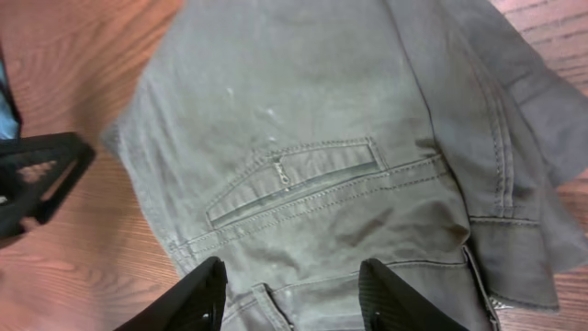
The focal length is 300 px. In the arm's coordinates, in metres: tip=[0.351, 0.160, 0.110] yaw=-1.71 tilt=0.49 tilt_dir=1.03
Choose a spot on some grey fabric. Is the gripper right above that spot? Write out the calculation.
Grey fabric: pixel (323, 139)
Spot straight below the gripper: (368, 181)
Error right in the image: about -0.032 m
Error up in the image: about 0.024 m
Image right, in the arm's axes = (cos(yaw), sin(yaw)) = (cos(-1.71), sin(-1.71)) = (-0.139, -0.990)
Image up, in the arm's axes = (-sin(yaw), cos(yaw)) = (0.990, -0.139)
Move = error right * image right + error up * image up = -0.032 * (-0.139, -0.990) + 0.024 * (0.990, -0.139) = (0.028, 0.028) m
Target = tip + move = (0.351, 0.160) + (0.028, 0.028) = (0.379, 0.188) m
Distance to move = sqrt(0.028^2 + 0.028^2) = 0.040 m
Lined up (within 0.02 m)? 0.040 >= 0.02, so no
